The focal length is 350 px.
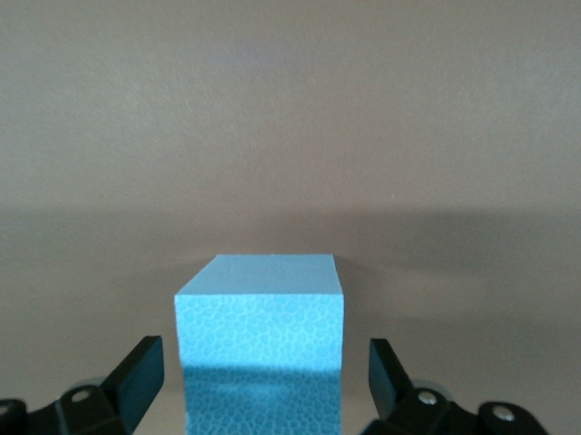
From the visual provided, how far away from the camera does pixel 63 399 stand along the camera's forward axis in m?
0.105

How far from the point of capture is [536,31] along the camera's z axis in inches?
6.16

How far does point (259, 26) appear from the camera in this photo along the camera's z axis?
16.1 centimetres

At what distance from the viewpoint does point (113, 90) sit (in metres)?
0.168

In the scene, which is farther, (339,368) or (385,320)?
(385,320)

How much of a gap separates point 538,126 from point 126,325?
22.8 cm

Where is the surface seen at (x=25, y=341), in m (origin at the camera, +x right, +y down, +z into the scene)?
(-0.146, 0.067, 0.190)

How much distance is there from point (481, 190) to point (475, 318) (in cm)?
6.5

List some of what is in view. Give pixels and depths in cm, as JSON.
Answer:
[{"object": "blue block", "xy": [259, 317], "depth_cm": 12.3}]

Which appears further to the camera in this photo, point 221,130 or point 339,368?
point 221,130

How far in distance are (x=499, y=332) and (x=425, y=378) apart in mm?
45

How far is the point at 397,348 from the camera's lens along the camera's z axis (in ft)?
0.594

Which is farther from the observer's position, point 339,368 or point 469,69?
point 469,69

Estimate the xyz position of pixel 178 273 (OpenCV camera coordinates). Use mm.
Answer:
(-59, 28, 180)

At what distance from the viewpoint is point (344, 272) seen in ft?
0.579

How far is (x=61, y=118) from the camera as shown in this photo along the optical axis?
0.171 m

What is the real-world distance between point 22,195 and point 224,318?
0.135 m

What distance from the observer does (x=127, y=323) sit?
0.186m
